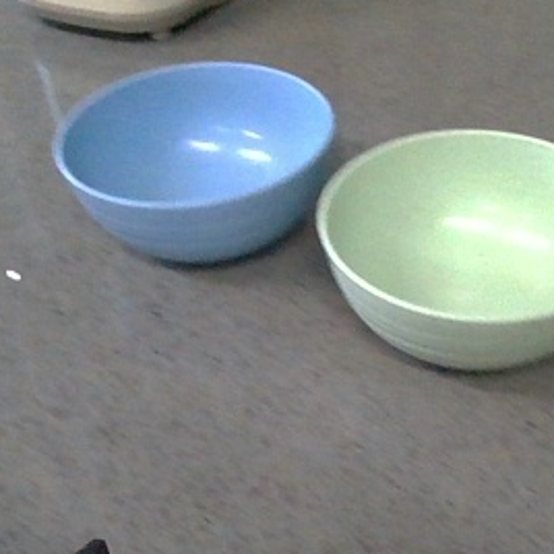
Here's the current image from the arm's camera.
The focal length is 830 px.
the blue bowl located at (x=197, y=162) breadth ... 0.123m
camera range to the blue bowl located at (x=197, y=162) ... 0.451m
estimated depth of the green bowl located at (x=478, y=247) ... 0.400m
